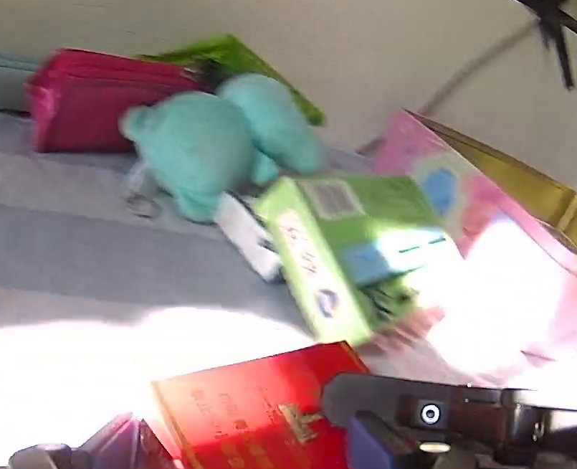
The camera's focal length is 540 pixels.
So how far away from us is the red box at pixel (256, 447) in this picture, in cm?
13.4 centimeters
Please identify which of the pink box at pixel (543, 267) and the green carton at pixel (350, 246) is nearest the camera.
the green carton
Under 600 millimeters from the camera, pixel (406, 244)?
yes
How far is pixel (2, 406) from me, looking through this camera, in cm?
14.5 centimeters
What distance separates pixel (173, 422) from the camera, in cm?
13.0 centimeters
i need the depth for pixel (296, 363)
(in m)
0.161 meters
